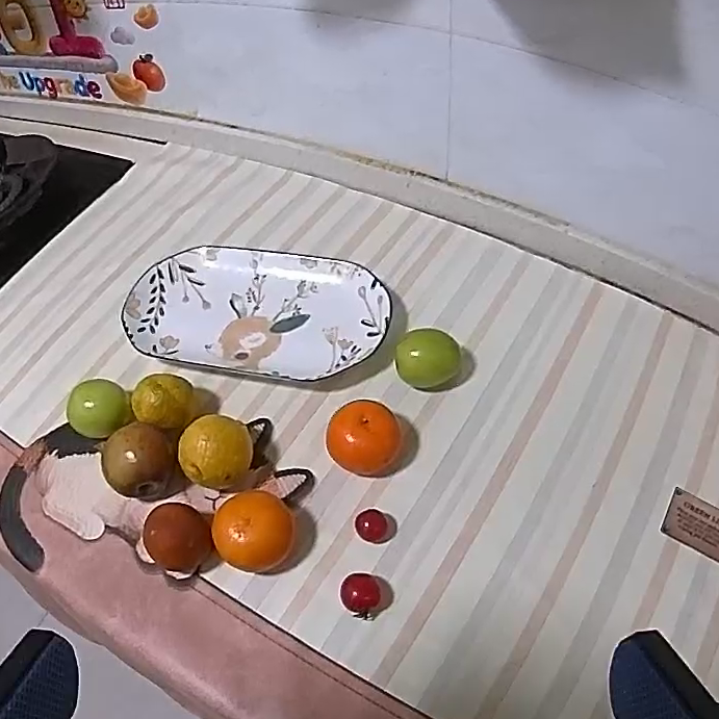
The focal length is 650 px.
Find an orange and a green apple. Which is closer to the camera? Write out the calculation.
Orange: pixel (252, 527), depth ≈ 48.1 cm
Green apple: pixel (426, 358), depth ≈ 55.2 cm
Compare the depths: 48.1 < 55.2
Closer: orange
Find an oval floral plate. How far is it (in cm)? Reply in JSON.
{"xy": [246, 310], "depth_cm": 64.5}
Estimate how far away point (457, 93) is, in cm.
56.7
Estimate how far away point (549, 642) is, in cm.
46.4
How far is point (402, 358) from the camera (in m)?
0.562
